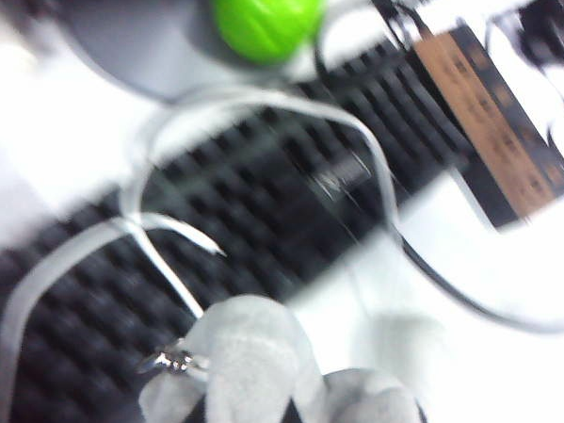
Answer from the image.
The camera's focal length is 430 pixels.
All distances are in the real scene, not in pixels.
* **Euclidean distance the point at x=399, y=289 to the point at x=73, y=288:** 229 millimetres.
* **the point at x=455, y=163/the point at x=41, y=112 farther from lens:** The point at x=455, y=163.
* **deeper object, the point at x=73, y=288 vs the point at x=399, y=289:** The point at x=399, y=289.
